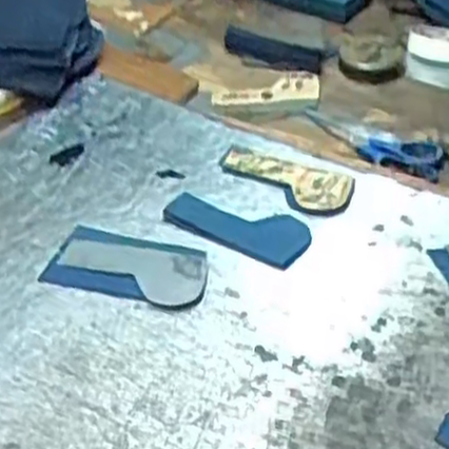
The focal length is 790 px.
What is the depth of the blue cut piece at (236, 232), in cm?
70.6
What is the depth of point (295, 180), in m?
0.751
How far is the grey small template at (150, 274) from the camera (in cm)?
66.5
